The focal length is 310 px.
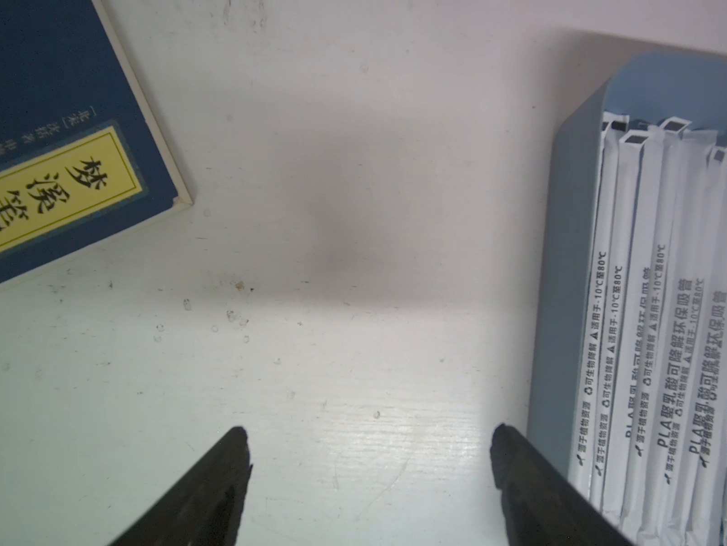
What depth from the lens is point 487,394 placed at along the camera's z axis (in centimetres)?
17.2

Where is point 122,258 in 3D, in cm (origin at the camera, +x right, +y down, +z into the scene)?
(-11.9, -0.7, 15.9)

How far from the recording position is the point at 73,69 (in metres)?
0.145

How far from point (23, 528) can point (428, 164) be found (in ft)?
0.888

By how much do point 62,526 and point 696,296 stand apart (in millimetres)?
364

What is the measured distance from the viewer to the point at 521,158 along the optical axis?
0.165 m

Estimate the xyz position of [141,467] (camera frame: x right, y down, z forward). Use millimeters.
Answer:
(-114, 94, 165)

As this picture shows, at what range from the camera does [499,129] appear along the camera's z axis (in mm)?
164

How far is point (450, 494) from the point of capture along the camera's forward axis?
174 millimetres

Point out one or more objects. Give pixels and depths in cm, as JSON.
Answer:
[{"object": "box wall", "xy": [557, 283], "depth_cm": 15.4}, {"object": "boxed straws", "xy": [684, 306], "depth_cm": 16.7}]

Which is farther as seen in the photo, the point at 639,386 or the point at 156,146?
the point at 639,386

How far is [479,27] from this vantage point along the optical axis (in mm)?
161

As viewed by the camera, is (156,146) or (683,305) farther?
(683,305)

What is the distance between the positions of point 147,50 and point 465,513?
0.939ft

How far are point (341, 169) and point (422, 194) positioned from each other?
45 mm

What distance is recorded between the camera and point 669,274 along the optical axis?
166 millimetres

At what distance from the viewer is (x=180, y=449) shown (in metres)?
0.166
